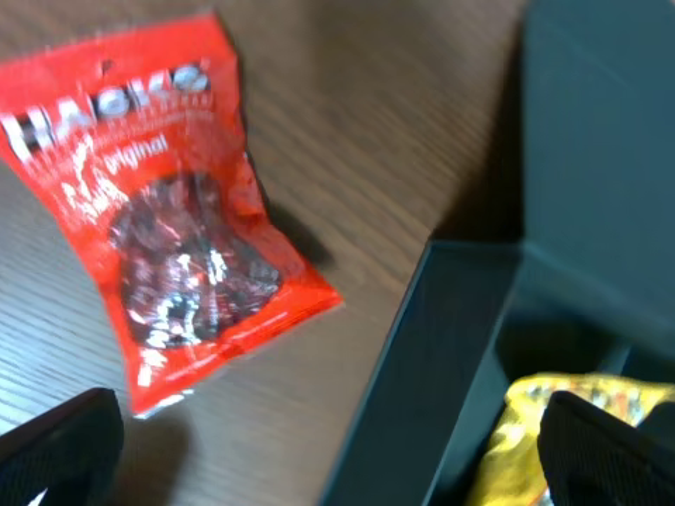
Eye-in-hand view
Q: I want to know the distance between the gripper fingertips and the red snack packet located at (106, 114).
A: Looks like 165 millimetres.
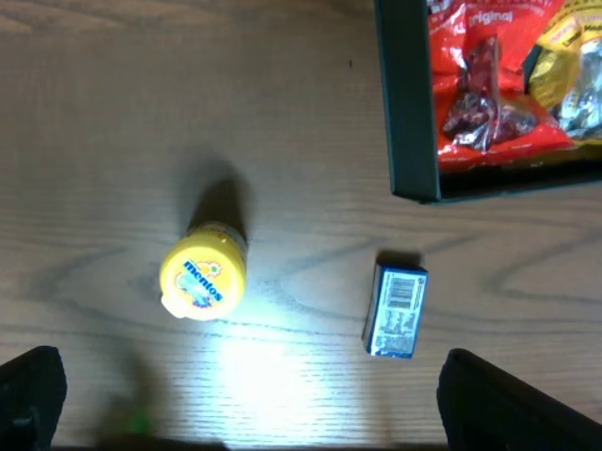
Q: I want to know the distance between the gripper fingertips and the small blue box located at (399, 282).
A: Looks like 265 millimetres.
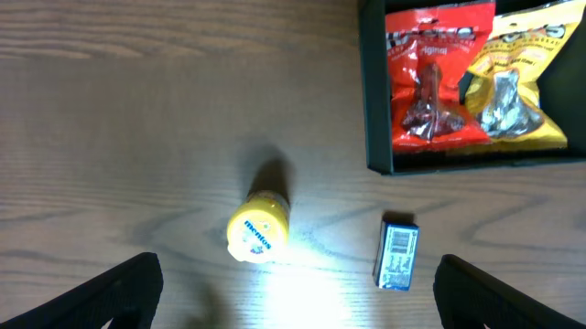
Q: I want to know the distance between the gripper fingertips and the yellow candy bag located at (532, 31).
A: Looks like 343 millimetres.
